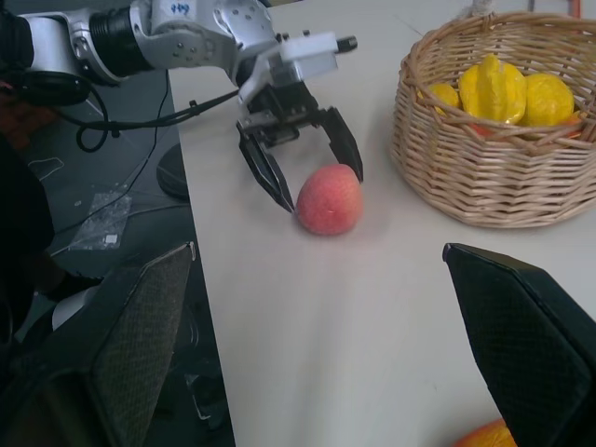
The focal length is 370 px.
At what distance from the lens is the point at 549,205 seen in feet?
0.909

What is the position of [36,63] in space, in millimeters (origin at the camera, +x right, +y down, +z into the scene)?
(-219, -136, 311)

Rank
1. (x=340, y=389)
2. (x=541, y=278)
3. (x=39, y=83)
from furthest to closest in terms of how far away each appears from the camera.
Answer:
(x=39, y=83)
(x=340, y=389)
(x=541, y=278)

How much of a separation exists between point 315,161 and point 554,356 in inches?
13.56

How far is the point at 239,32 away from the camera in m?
0.310

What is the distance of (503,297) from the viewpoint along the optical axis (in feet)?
0.245

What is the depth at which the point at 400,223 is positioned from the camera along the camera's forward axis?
13.08 inches

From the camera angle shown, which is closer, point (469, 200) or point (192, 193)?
point (469, 200)

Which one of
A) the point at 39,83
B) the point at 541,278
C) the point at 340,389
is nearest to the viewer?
the point at 541,278

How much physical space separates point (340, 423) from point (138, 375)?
204 mm

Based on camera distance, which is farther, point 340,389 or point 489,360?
point 340,389

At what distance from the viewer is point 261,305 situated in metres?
0.296

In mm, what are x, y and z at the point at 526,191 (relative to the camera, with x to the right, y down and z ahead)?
(173, -23, 269)

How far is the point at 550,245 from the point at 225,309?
0.271 m

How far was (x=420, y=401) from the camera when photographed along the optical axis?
236 millimetres

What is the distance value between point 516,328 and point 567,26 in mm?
392

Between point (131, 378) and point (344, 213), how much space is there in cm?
24.8

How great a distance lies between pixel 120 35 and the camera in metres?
0.317

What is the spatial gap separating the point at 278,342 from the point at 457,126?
20.7 cm

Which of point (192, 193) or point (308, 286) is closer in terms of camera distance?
point (308, 286)

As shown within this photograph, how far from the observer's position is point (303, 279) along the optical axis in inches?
12.09

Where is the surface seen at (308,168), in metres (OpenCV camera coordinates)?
(0.017, -0.058, 0.390)

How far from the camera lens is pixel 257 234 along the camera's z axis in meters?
0.342
